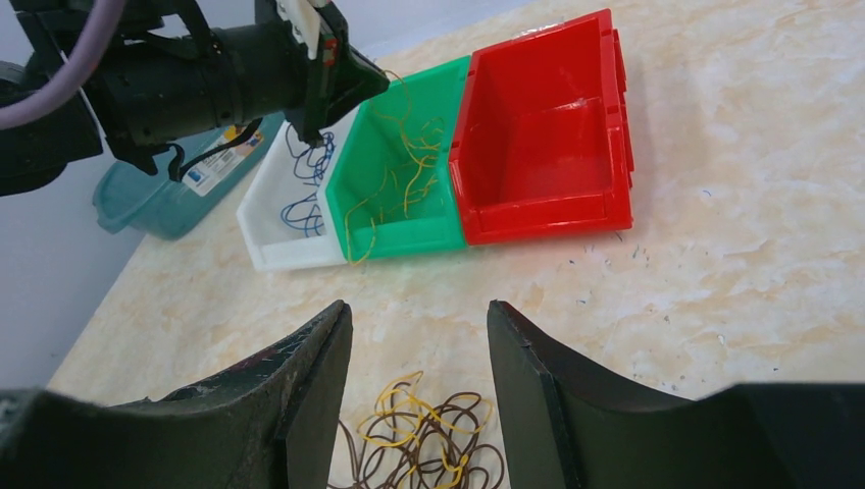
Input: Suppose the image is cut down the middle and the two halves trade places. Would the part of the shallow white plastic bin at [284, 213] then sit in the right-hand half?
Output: yes
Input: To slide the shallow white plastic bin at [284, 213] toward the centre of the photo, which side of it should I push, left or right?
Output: left
